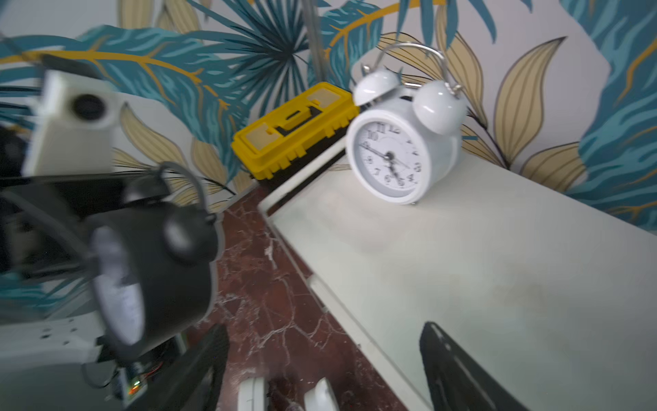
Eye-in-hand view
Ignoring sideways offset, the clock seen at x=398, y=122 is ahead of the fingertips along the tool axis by 10.5 centimeters.
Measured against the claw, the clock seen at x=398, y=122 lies right.
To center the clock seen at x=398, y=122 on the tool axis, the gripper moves 5.1 centimeters to the right and 6.3 centimeters up.
